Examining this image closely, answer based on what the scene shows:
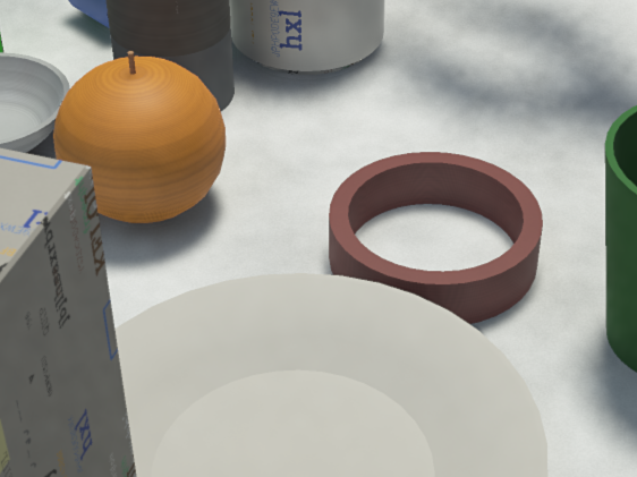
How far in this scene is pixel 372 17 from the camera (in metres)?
0.699

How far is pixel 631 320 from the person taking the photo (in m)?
0.517

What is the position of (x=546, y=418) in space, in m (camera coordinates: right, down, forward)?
(0.089, 0.070, 0.515)

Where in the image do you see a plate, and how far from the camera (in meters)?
(325,445), 0.500 meters

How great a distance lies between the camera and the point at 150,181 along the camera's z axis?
570mm

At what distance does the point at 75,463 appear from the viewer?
1.034ft

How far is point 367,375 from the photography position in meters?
0.526

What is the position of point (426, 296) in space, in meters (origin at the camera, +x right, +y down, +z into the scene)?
(0.044, 0.024, 0.545)

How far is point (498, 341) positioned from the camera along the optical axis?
548 millimetres

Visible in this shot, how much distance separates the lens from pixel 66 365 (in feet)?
0.982

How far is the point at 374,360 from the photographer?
52.9 cm
